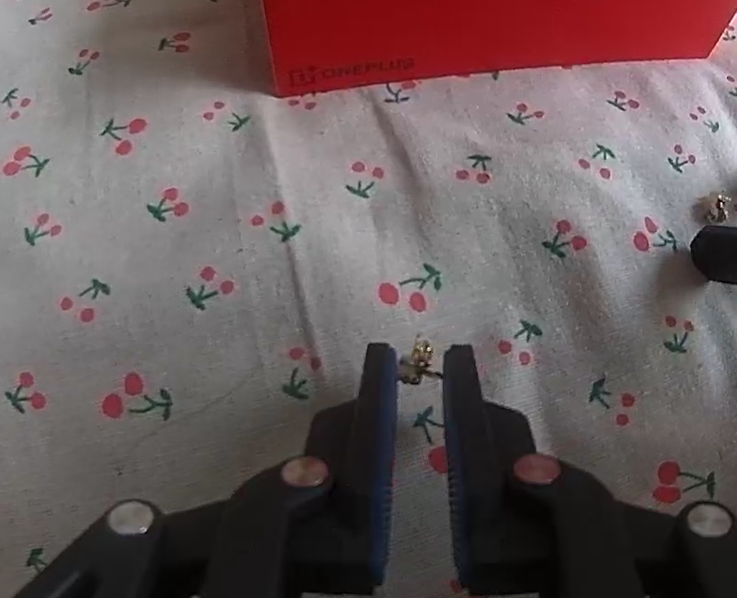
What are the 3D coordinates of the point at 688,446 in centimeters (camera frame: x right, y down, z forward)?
(8.4, 4.2, 13.0)

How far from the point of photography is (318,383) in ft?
0.45

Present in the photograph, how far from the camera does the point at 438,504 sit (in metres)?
0.13

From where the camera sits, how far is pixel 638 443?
133 mm

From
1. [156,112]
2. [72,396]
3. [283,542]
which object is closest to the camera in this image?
[283,542]

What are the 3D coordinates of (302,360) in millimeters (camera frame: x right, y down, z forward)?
(-16, 15, 139)

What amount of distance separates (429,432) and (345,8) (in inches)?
4.58

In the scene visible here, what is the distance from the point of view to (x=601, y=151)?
0.544 feet

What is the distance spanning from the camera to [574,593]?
56mm

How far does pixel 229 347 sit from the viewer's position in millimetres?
139

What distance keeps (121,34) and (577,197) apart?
16.8 cm

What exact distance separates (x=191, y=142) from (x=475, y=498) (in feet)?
0.43

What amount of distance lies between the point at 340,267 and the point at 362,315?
0.01 meters

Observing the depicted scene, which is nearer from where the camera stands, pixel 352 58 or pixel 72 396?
pixel 72 396

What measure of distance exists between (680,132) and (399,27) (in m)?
0.10

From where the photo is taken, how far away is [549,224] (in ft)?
0.51

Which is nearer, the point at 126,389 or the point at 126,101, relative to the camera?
the point at 126,389

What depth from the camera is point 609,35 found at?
16.9 cm

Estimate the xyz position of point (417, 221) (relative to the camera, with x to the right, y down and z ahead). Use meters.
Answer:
(0.014, -0.022, 0.156)

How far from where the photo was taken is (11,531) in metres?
0.12

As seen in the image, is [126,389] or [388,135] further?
[388,135]

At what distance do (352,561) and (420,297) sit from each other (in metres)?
0.09

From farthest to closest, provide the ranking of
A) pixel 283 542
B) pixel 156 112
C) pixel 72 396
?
pixel 156 112, pixel 72 396, pixel 283 542
